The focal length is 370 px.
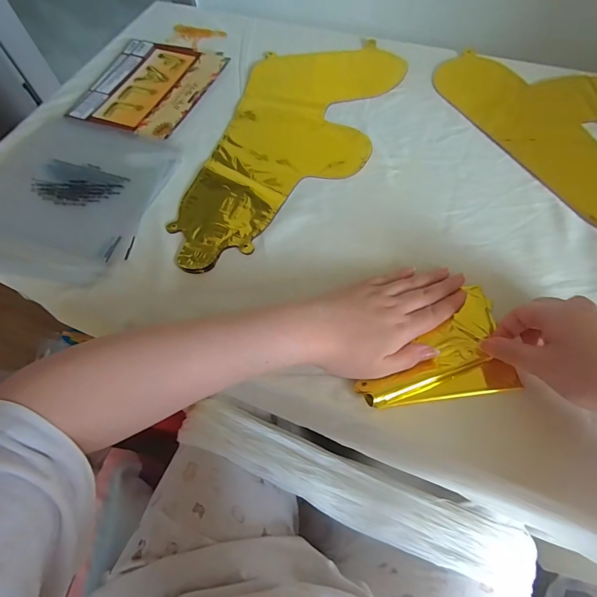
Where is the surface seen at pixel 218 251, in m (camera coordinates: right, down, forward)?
(-0.087, -0.052, 0.403)

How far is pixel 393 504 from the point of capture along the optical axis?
471mm

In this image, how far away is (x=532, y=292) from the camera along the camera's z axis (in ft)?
1.181

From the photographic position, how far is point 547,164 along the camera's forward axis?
17.45 inches

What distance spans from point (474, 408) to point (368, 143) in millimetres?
330

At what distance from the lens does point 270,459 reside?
512 mm

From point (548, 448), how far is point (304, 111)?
1.575 feet

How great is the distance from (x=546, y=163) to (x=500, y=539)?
461 mm

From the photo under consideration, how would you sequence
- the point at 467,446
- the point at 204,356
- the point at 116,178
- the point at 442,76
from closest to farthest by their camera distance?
1. the point at 204,356
2. the point at 467,446
3. the point at 116,178
4. the point at 442,76

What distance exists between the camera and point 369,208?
0.425m

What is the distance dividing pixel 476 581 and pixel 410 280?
0.364 meters

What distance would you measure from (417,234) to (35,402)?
1.250 feet

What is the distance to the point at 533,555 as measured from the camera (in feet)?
1.559

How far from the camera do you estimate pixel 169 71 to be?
1.845 ft

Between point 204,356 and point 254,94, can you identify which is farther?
point 254,94

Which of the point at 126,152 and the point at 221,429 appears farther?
the point at 221,429

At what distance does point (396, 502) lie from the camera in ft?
1.551

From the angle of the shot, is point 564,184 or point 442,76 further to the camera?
point 442,76

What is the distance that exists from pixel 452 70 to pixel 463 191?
0.228m

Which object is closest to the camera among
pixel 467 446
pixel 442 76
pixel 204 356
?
pixel 204 356

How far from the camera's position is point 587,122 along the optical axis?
467 mm

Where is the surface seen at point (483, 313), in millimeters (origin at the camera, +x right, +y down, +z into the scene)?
(177, 14, 353)

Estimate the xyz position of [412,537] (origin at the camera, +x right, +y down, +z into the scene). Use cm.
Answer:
(14.0, 29.1, 45.1)
